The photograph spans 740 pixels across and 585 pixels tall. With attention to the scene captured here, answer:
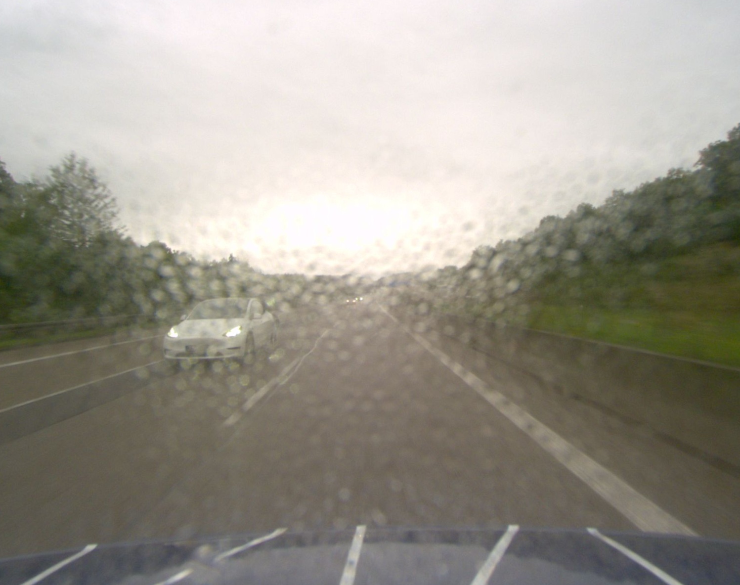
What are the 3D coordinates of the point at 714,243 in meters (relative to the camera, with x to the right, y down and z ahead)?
(34.45, -4.85, 45.87)

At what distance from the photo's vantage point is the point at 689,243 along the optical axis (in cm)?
4704

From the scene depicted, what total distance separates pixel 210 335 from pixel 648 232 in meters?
70.7

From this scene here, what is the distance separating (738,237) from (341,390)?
188ft

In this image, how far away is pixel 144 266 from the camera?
31507 millimetres

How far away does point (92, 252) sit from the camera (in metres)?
25.3

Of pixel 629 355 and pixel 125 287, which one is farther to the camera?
pixel 125 287

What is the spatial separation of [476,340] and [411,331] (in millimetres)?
7778

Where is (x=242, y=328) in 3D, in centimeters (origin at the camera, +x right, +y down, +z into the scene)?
(-309, 87, 1075)

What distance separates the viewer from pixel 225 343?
1005 cm

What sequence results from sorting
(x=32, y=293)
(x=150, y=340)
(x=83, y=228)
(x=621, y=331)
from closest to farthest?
(x=621, y=331) < (x=150, y=340) < (x=32, y=293) < (x=83, y=228)

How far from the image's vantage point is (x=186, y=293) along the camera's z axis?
39.1 metres

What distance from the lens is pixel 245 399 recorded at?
7458mm

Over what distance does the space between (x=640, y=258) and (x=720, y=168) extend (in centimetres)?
1402

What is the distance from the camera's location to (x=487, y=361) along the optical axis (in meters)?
10.9

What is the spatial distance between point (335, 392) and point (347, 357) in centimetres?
453

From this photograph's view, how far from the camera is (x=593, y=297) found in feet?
167

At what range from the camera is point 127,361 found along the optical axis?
12.4 m

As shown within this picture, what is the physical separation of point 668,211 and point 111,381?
264ft

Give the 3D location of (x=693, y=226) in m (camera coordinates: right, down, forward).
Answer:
(33.02, -6.69, 46.84)

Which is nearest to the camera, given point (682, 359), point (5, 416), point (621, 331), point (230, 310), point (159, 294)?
point (682, 359)

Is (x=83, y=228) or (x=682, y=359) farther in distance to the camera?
(x=83, y=228)

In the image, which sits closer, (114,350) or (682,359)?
(682,359)
